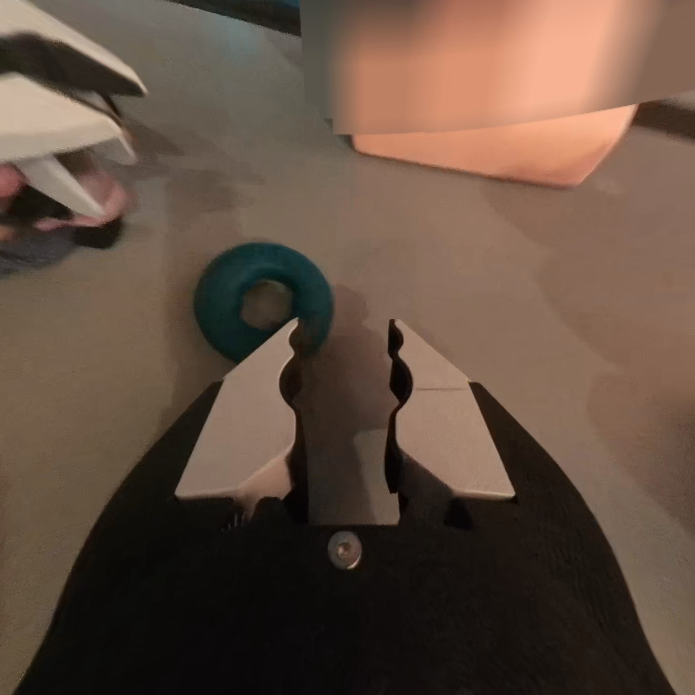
> Tell me the distance from the viewpoint to the surface at x=292, y=174. I need it in cm. Just the number.
23.1
> 40 cm — is the surface at x=357, y=251 closer than that to the camera? Answer yes or no.
Yes.
> Is the grey table at x=451, y=263 or is the surface at x=231, y=609 the farther one from the camera?
grey table at x=451, y=263
> dist the grey table at x=451, y=263 to the surface at x=438, y=558? I need it in cm. Just the number.
18.0
> Identify the one closer to the camera: the surface at x=15, y=378 or the surface at x=438, y=558.
surface at x=438, y=558
